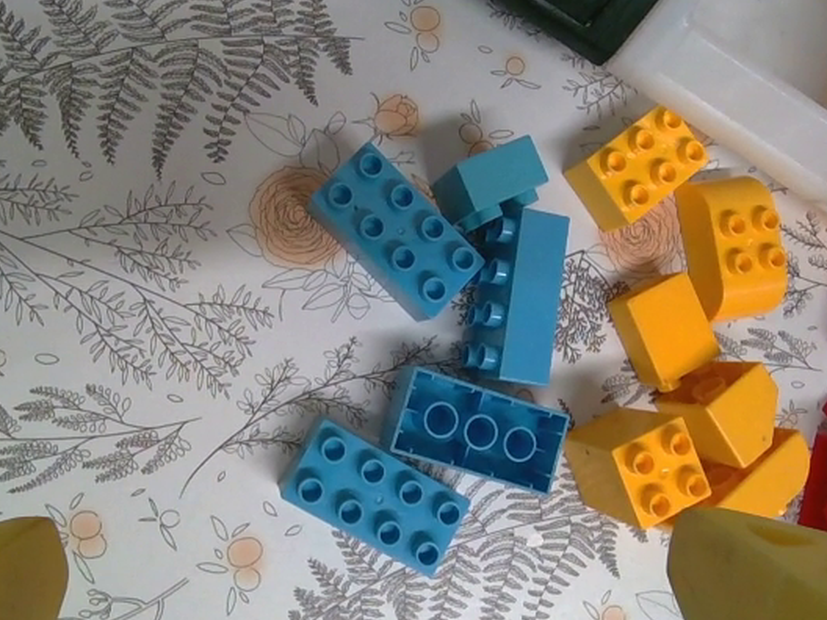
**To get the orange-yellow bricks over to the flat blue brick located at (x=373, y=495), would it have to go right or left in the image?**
Left.

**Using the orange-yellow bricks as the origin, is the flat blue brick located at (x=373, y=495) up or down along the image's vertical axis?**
Down.

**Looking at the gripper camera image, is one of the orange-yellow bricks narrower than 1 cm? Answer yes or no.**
No.

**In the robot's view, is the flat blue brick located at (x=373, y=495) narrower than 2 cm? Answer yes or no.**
No.

